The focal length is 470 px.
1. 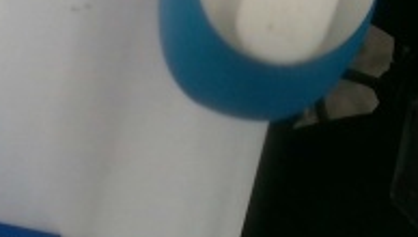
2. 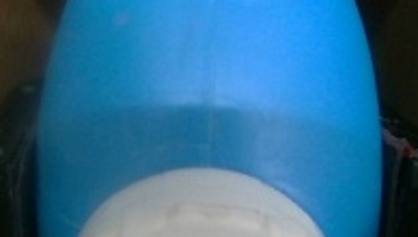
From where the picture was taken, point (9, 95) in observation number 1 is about 368 mm away.
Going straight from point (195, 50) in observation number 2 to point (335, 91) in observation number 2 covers 23 mm.
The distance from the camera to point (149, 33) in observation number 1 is 379 mm.
